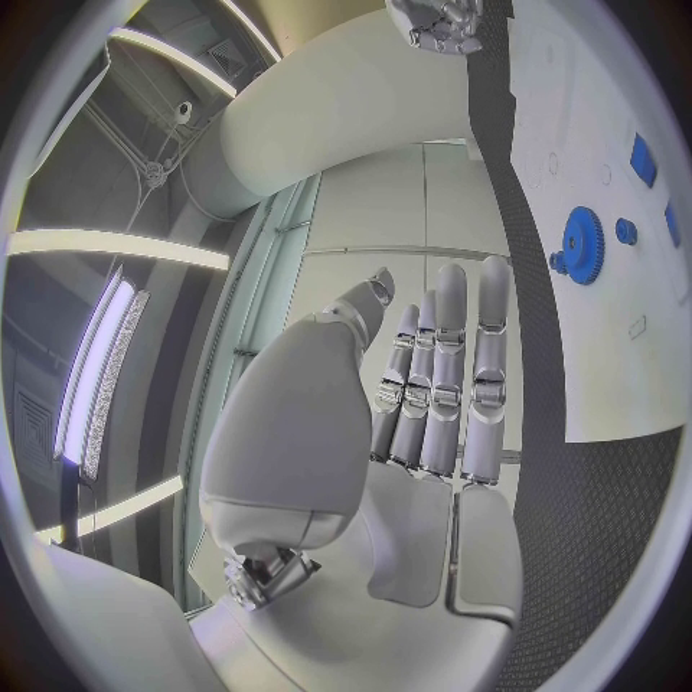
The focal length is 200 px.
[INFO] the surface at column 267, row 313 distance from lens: 1.79 m.
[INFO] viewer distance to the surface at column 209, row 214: 1.56 m.
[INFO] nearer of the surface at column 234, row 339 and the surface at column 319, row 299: The surface at column 319, row 299.
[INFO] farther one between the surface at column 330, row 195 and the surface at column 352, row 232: The surface at column 330, row 195.
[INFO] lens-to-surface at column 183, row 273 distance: 1.38 m.
